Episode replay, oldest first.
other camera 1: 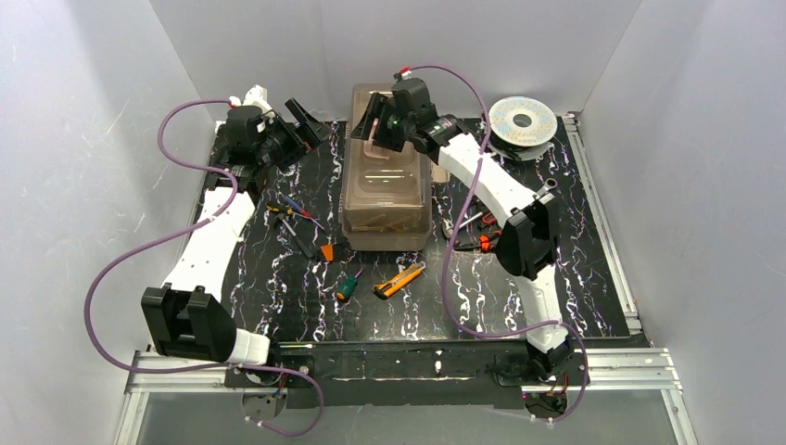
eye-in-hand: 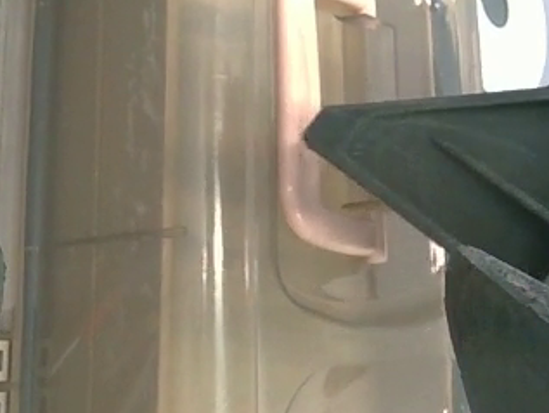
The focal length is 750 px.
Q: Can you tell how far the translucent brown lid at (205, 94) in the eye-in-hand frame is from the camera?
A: Roughly 25.0 cm.
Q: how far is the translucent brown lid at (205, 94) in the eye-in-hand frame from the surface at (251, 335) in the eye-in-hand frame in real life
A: Roughly 8.3 cm.
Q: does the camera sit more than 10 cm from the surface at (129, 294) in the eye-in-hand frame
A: Yes.
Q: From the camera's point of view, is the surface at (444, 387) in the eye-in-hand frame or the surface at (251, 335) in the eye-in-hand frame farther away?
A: The surface at (444, 387) in the eye-in-hand frame.
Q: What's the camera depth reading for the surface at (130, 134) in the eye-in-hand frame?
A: Roughly 25.7 cm.
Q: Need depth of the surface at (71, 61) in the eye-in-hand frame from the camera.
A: Roughly 28.2 cm.
